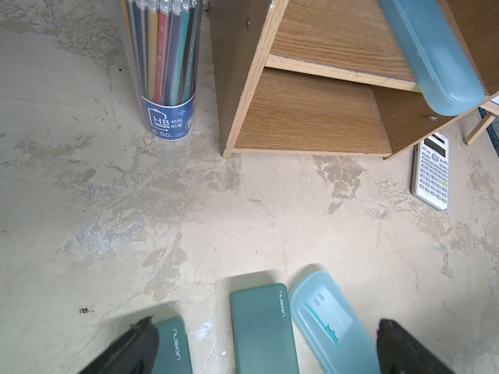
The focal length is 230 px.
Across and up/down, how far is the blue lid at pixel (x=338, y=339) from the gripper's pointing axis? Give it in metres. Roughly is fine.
0.09 metres to the right and 0.19 metres down
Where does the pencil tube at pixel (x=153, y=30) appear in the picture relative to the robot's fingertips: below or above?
above
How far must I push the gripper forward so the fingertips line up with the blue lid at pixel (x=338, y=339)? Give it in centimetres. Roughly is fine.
approx. 12 centimetres
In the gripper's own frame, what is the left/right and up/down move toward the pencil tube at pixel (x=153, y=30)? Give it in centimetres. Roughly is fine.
9 centimetres to the left and 12 centimetres up
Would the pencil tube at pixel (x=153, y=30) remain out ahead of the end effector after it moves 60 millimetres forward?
yes
